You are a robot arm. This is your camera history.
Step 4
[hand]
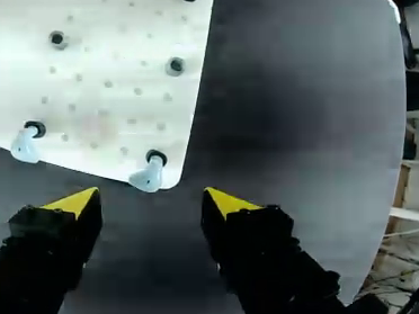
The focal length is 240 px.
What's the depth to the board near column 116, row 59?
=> 0.137 metres.
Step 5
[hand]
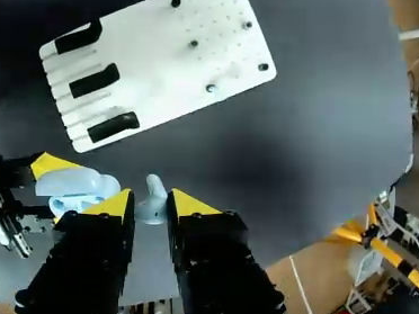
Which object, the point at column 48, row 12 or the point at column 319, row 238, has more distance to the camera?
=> The point at column 319, row 238.
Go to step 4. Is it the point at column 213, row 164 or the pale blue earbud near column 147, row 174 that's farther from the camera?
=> The point at column 213, row 164.
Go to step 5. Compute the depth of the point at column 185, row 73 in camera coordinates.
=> 0.287 metres.
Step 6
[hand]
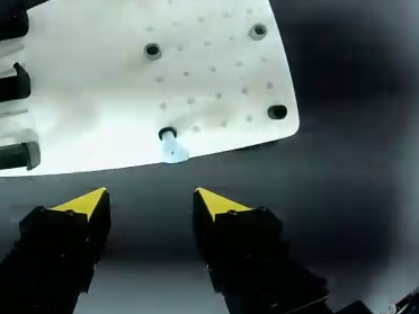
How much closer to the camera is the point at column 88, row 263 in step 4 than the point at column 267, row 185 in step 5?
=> 0.215 metres.
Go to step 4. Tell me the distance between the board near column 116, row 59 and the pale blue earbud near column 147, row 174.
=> 0.079 metres.
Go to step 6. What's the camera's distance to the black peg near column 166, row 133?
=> 0.161 metres.
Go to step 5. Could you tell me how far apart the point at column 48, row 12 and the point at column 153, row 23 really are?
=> 0.159 metres.
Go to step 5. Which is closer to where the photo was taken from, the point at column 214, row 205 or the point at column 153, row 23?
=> The point at column 153, row 23.
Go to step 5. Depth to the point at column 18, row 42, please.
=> 0.229 metres.
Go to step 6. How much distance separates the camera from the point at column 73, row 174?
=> 0.176 metres.
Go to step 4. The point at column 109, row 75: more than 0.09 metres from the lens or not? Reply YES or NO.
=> YES.
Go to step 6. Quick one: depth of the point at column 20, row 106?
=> 0.159 metres.
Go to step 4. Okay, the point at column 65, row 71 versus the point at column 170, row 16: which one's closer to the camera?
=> The point at column 65, row 71.
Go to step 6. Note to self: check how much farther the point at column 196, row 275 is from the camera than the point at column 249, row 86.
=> 0.030 metres.
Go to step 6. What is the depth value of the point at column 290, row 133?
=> 0.177 metres.
